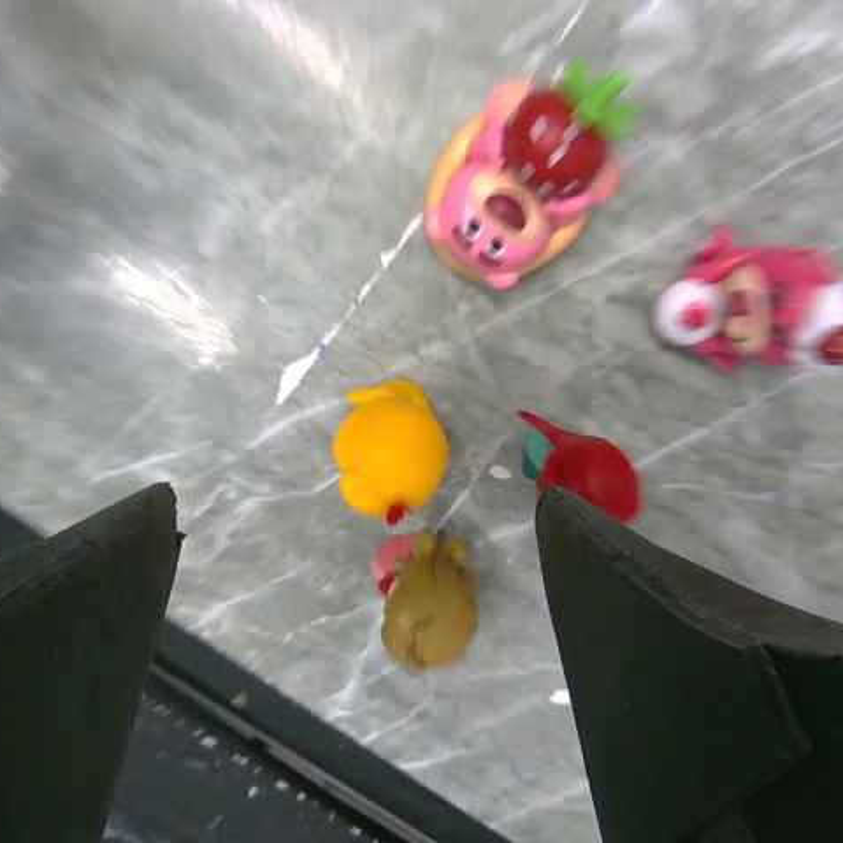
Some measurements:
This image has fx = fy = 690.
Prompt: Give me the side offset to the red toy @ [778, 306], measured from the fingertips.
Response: Close to 123 mm to the right.

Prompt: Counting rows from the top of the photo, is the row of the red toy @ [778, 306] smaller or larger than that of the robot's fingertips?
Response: The row number is smaller for the red toy @ [778, 306].

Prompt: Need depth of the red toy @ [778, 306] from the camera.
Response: It's 202 mm away.

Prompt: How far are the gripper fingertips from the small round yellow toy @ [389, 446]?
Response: 68 mm away.

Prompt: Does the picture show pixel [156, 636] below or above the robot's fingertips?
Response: In the picture, pixel [156, 636] is below the robot's fingertips.

